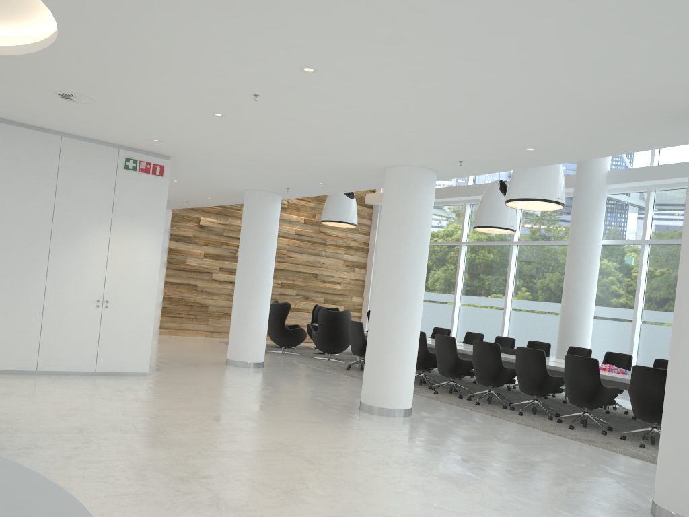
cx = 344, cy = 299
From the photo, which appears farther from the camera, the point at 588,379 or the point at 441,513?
the point at 588,379

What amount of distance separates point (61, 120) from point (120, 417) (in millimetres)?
3608

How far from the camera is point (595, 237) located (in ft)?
40.1

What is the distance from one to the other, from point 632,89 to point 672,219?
8632 mm

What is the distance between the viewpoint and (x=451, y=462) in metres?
5.49

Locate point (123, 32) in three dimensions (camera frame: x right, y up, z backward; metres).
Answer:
(-1.57, 1.90, -4.25)

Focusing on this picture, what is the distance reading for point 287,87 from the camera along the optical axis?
197 inches

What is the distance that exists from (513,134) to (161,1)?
335 centimetres

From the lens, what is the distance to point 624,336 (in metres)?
12.3

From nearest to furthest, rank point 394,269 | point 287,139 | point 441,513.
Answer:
point 441,513 < point 287,139 < point 394,269

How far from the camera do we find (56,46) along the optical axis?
15.2ft

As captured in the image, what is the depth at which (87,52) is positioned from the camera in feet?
15.5

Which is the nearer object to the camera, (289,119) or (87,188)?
(289,119)

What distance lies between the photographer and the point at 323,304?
17364 millimetres

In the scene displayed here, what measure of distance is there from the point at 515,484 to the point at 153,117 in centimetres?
513

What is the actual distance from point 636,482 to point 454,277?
10.8 metres

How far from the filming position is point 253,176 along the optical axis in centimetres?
920

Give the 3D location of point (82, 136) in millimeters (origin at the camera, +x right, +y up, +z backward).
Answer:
(-3390, 2105, -7717)

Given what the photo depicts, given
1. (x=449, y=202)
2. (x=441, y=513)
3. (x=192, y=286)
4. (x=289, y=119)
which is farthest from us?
(x=449, y=202)

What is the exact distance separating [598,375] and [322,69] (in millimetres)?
5334

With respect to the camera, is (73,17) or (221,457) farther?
(221,457)

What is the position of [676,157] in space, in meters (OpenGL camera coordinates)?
(6.54, 2.79, -11.75)

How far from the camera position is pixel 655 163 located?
1196 cm
